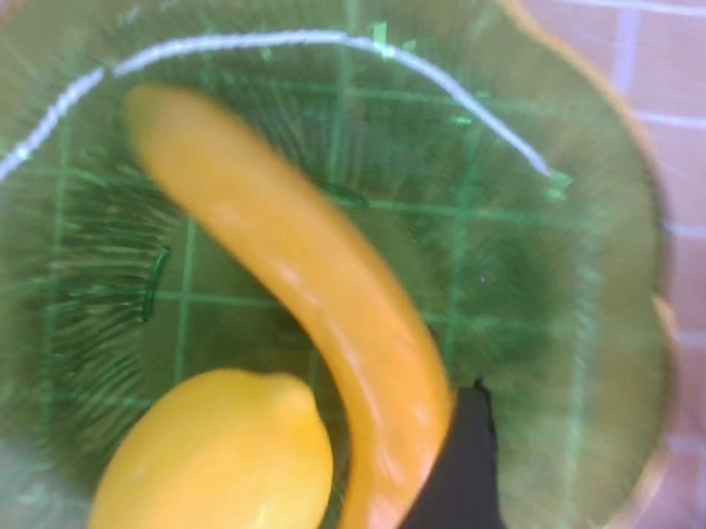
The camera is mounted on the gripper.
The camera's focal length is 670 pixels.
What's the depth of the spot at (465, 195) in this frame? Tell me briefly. Approximately 9.0 inches.
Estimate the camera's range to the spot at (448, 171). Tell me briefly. Roughly 9.0 inches.
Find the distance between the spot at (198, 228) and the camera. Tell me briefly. Looks like 9.1 inches.
